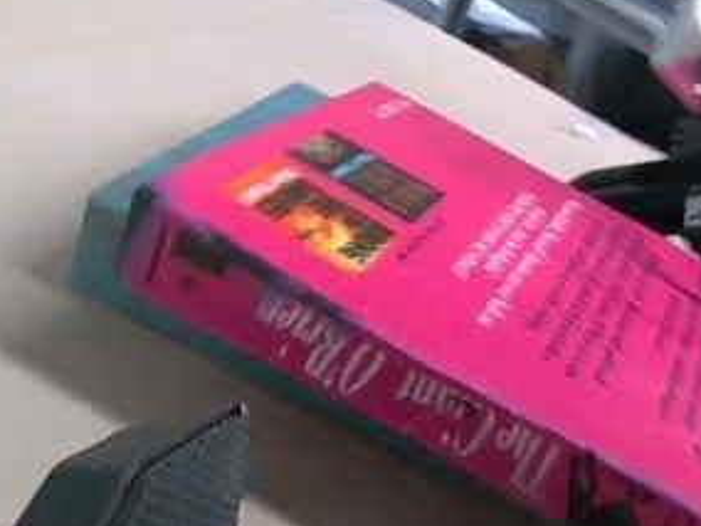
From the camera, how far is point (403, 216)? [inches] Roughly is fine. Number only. 13
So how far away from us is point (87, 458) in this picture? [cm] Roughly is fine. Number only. 8
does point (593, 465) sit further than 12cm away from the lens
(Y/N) Y.
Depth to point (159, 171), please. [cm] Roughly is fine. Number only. 29
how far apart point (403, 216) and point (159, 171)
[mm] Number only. 81
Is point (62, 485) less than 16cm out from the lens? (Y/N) Y.
